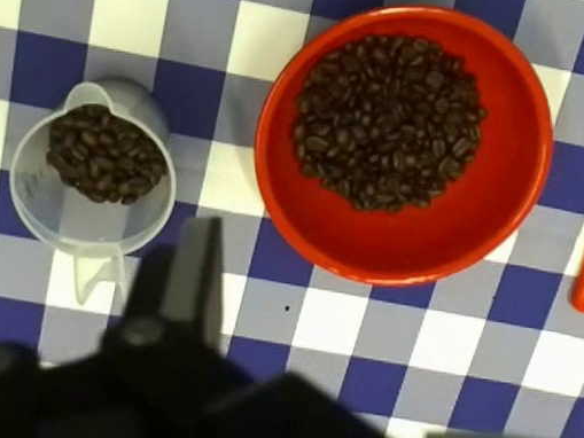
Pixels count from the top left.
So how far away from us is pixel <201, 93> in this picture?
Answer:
Around 49.2 cm
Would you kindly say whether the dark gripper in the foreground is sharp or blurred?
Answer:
Blurred, out of focus
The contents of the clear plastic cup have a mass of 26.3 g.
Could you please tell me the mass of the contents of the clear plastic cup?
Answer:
26.3 g
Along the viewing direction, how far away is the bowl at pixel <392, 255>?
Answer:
Around 50.0 cm
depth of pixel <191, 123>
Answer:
Around 49.9 cm
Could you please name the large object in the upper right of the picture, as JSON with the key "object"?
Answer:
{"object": "red bowl"}
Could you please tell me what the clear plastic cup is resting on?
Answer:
The clear plastic cup is resting on a blue and white checkered cloth.
